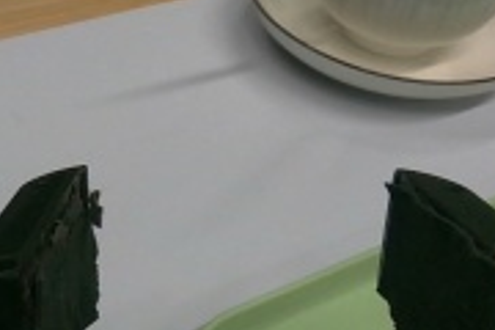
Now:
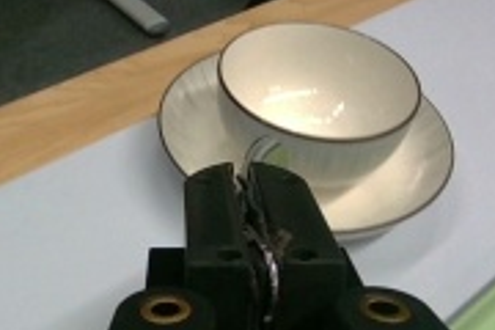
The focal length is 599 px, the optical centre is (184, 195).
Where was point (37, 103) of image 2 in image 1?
out of view
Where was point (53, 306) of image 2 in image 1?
[118, 117]
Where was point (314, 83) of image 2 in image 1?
out of view
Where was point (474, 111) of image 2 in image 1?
out of view
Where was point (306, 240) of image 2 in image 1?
on the gripper
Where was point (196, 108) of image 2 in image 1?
out of view
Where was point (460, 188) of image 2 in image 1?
out of view
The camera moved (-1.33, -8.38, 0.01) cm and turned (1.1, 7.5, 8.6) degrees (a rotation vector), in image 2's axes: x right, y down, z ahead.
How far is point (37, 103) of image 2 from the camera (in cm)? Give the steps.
In image 1: out of view, so can't triangulate
Estimated depth ≈ 46.1 cm
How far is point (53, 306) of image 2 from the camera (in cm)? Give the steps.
In image 1: (118, 117)
Lens distortion: small
With the camera's turn undone = (118, 117) rotated by (-1.1, -7.5, -8.6) degrees = (27, 144)
Parallax in y = 144 - 306 = -162 px
Pixels from centre = 144 - 195 = -51 px
Depth = (focal length * move down - pixels from centre * move ahead) / parallax = (599 * (-8.38) - (-51) * 0.01) / (-162) = (-5019.62 - (-0.51)) / (-162) = -5019.11 / (-162) = 31.0 cm
